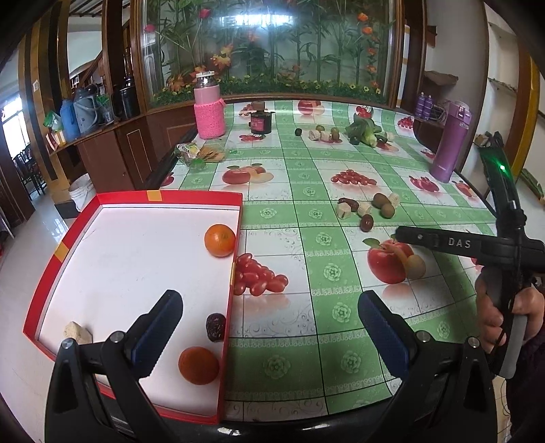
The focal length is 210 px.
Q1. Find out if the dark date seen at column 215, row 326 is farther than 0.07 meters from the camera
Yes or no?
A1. yes

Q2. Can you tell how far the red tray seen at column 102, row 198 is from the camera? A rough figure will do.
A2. 0.26 meters

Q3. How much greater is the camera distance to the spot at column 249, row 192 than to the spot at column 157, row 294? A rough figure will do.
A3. 0.14 meters

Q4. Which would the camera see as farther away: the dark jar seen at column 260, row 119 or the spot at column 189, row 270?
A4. the dark jar seen at column 260, row 119

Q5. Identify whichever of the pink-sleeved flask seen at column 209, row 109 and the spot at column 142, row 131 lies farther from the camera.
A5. the spot at column 142, row 131

